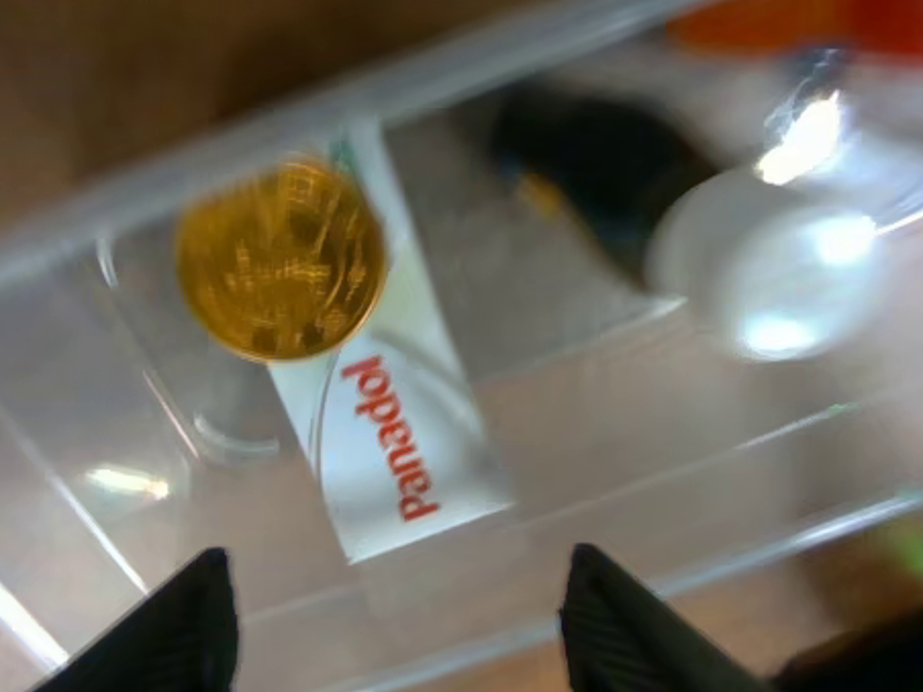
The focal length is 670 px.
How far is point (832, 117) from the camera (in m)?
0.210
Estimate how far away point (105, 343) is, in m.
0.216
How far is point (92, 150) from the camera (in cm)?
18.8
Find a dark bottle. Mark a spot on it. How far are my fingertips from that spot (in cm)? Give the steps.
Where the fingertips would meet: at (399, 581), depth: about 9.5 cm
Dark bottle: at (593, 147), depth: about 13.6 cm
Forward = object depth - fingertip depth = 13.6 - 9.5 = 4.1 cm
Right of the fingertips: about 3.9 cm
Down from the fingertips: about -7.5 cm
Total distance = sqrt(forward^2 + right^2 + down^2) = sqrt(4.1^2 + 3.9^2 + (-7.5)^2) = 9.4 cm
